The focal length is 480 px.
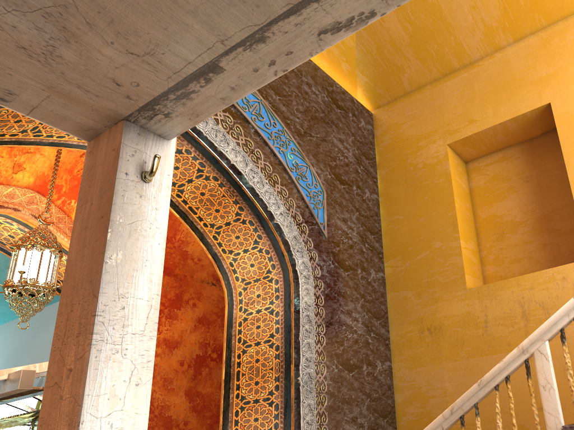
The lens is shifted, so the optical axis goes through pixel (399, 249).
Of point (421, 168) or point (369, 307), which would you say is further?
point (421, 168)

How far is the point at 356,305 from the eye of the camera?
6.54m

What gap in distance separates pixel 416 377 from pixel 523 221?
2802 millimetres

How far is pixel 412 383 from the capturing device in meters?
6.69

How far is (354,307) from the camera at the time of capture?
21.3 ft

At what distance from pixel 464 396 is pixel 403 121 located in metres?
5.07

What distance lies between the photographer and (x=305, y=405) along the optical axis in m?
5.07

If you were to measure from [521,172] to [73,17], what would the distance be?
6.76m

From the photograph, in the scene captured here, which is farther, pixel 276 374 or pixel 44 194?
pixel 44 194

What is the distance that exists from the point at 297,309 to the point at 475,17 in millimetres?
4879

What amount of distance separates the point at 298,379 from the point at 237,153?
2.56 m

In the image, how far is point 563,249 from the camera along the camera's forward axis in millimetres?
6831

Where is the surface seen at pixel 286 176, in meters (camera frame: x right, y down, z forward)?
(-1.46, -0.90, 5.95)

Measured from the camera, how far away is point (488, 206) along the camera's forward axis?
7645 mm

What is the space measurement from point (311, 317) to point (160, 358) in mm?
3328

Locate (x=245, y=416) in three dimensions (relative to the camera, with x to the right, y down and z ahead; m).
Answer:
(-1.74, 1.89, 5.38)

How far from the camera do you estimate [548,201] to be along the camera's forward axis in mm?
7145

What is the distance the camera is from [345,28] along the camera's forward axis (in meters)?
1.49

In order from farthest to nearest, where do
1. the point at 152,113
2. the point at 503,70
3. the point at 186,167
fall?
the point at 503,70, the point at 186,167, the point at 152,113

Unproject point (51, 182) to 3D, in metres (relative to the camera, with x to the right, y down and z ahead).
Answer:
(-4.23, -0.81, 5.74)

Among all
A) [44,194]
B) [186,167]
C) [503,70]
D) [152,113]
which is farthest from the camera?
[503,70]

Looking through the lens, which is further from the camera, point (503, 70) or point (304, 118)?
point (503, 70)

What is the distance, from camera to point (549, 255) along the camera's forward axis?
6.91m
